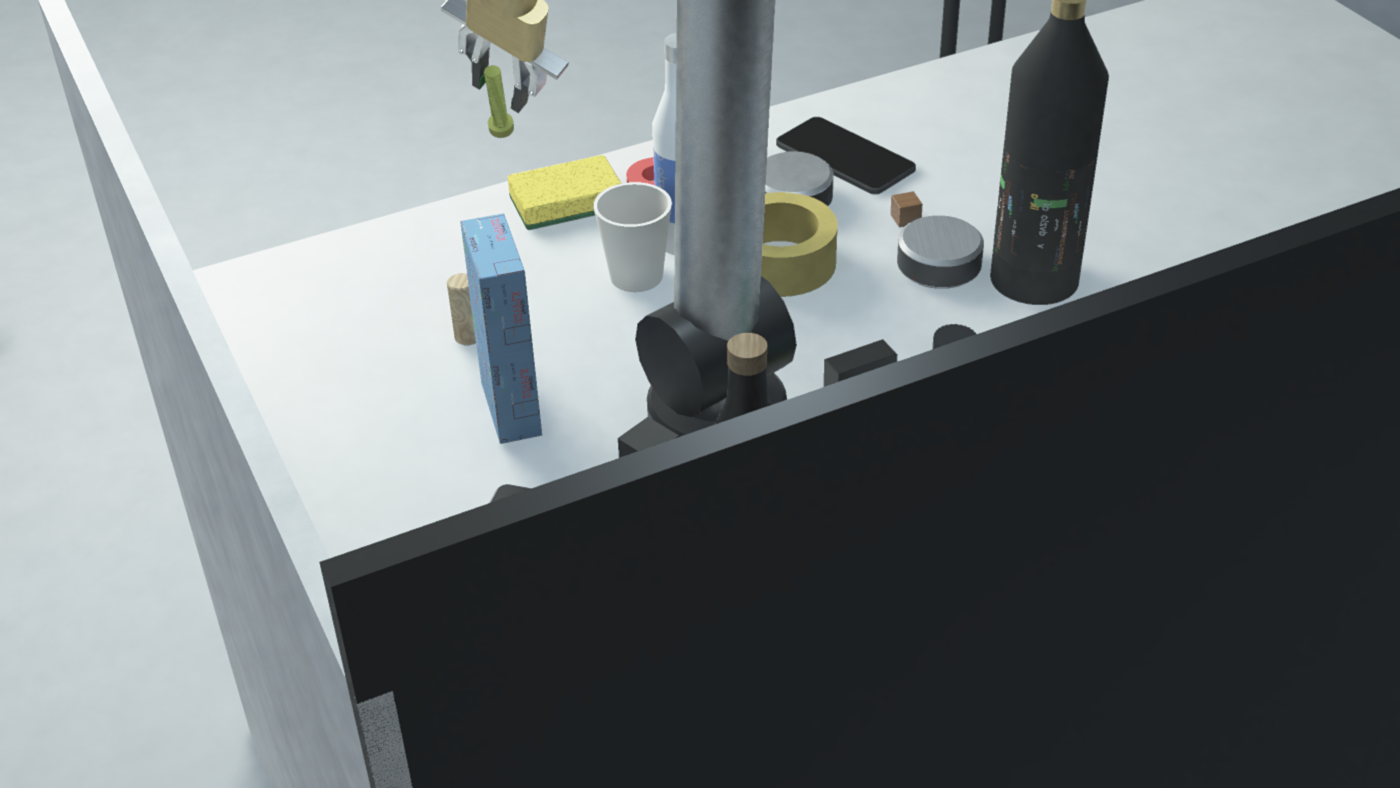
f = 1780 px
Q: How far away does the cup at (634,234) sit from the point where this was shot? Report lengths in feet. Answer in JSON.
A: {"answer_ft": 5.6}
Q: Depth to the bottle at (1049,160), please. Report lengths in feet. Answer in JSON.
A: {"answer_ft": 5.4}
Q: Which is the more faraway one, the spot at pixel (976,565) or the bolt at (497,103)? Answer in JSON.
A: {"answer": "bolt at (497,103)"}
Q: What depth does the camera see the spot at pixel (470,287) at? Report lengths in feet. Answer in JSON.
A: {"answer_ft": 5.2}
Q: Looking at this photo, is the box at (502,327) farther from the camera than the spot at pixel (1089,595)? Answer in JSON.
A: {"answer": true}
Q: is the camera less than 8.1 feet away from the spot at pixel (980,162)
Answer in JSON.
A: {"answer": true}
